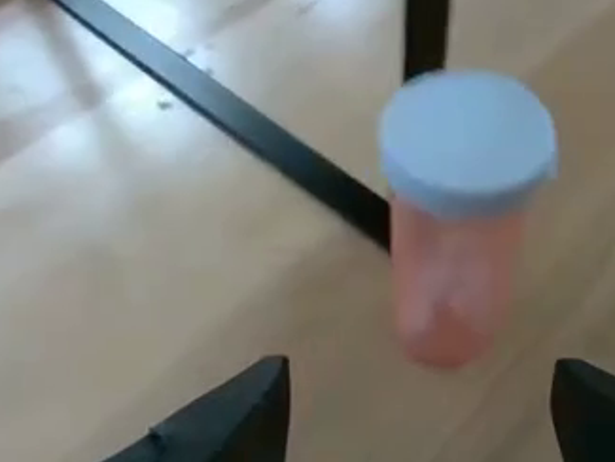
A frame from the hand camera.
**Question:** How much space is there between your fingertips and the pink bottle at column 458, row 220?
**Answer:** approx 1.3 in

